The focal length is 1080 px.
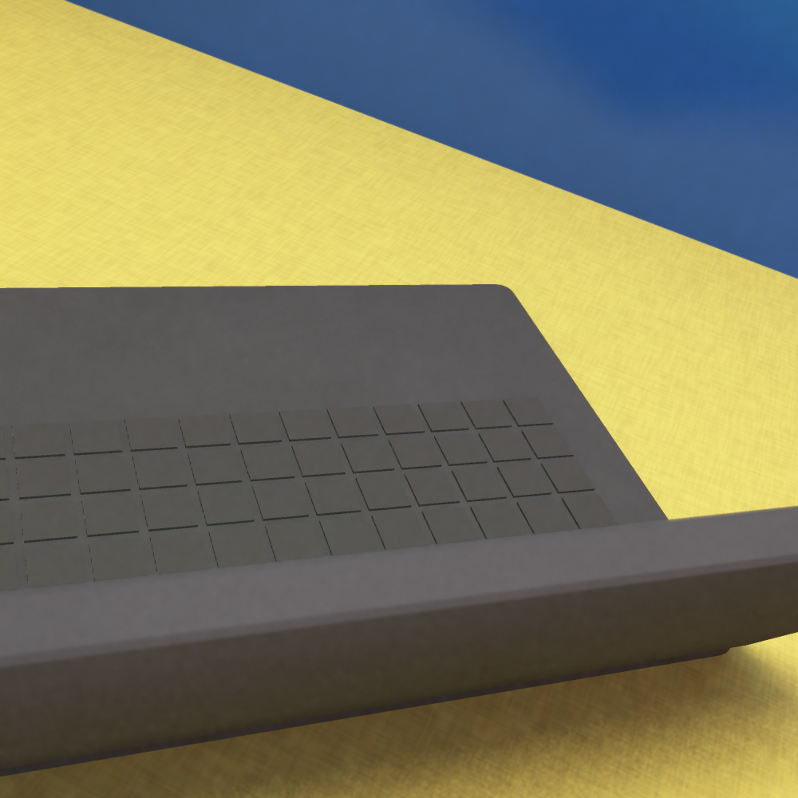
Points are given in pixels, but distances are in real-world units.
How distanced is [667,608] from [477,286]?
1.099 ft

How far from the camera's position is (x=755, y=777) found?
1.114 feet

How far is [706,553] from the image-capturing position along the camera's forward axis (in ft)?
0.484

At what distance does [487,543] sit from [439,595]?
1.0cm

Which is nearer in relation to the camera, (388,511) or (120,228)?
(388,511)

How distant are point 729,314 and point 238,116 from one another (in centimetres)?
29.6

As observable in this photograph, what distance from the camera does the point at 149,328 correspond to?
43.1 centimetres

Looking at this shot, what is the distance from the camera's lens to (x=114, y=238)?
0.498 m

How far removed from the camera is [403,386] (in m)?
0.437

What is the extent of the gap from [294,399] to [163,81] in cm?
30.5

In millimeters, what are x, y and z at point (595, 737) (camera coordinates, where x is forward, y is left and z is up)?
(338, -62, -106)

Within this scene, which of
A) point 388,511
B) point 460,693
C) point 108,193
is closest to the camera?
point 460,693

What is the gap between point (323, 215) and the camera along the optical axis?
554 millimetres

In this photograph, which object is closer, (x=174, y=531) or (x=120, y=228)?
(x=174, y=531)

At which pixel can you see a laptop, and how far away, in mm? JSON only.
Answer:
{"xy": [321, 469], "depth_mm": 387}

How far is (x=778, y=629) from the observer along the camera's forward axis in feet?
1.025

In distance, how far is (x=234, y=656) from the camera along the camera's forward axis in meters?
0.140

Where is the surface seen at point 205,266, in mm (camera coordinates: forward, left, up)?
(496, 89, 61)
